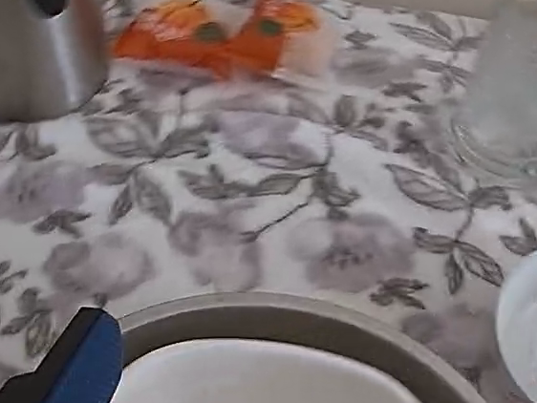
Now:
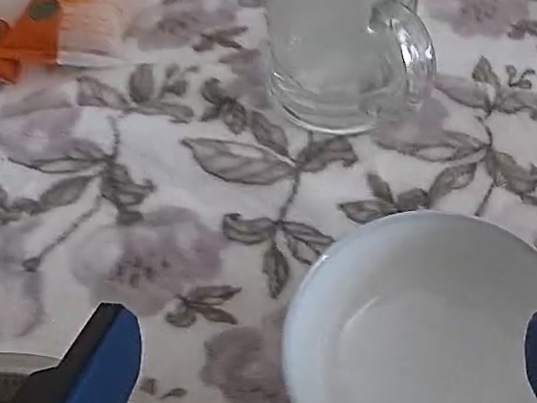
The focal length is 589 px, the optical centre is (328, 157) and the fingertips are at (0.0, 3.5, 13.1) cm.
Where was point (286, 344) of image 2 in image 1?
[498, 319]
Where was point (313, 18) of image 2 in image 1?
[500, 93]
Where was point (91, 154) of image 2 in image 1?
[305, 158]
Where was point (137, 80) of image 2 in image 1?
[342, 107]
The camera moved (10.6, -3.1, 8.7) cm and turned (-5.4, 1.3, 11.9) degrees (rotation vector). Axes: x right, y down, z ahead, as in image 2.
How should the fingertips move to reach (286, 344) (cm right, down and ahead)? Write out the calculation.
In image 1: (498, 319)
Lens distortion: too large to triangulate
Depth by eye ≈ 20.2 cm
Right of the camera ≈ -1.5 cm
Down from the camera ≈ 6.7 cm
Offset = (right, down, depth) - fingertips = (-1.5, 6.7, 20.2) - (0.0, 3.5, 13.1) = (-1.5, 3.2, 7.1) cm
If I closed now, would that point be between the fingertips? no
